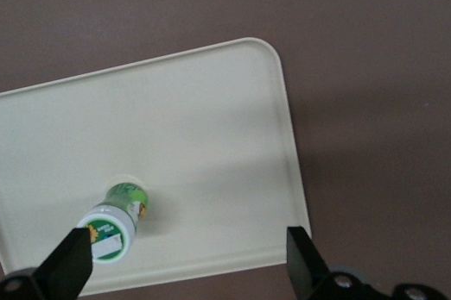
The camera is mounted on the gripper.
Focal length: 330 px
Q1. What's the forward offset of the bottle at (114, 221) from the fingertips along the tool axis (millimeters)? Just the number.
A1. 156

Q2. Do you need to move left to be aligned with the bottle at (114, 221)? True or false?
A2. true

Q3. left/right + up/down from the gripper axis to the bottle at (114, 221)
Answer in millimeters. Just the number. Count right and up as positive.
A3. [-84, -69]

